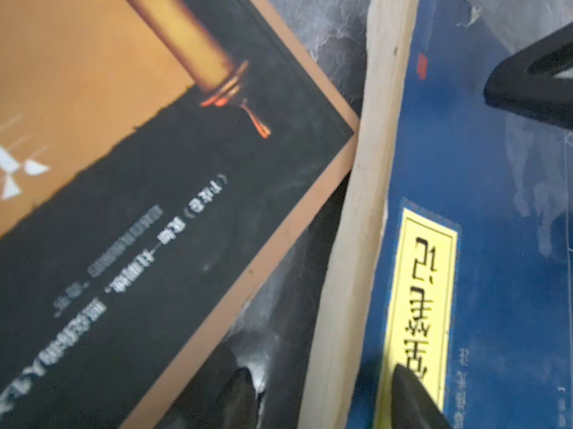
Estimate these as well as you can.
Input: How far across, left or right, is the brown-covered book from the jaws? A rough figure will do.
Output: The side-to-side move that centers the gripper on the brown-covered book is 5 cm left.
Input: How far is the brown-covered book beyond where the jaws currently end, along the gripper axis? A rough figure will do.
Output: For the fingertips to be even with the brown-covered book, the arm must advance 1 cm.
Input: Should the gripper go up or down in the onboard camera view so it's aimed squarely at the brown-covered book?
Output: In the camera picture, the vertical way to aim at the brown-covered book is up.
